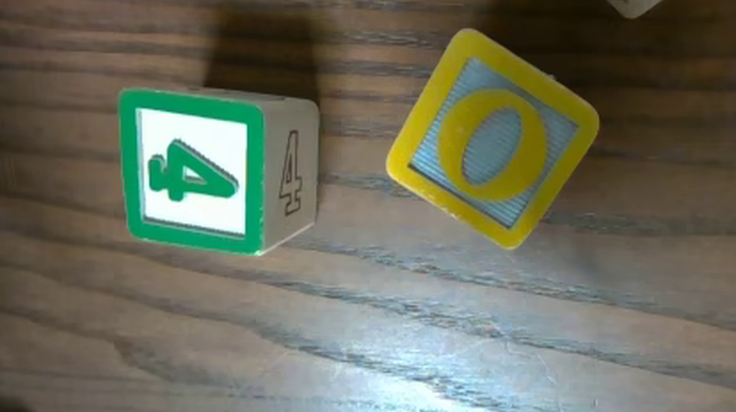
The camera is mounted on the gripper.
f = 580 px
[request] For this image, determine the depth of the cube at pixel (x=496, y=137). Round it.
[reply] About 0.10 m
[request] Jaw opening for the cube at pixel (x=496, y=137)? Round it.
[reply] About 0.03 m
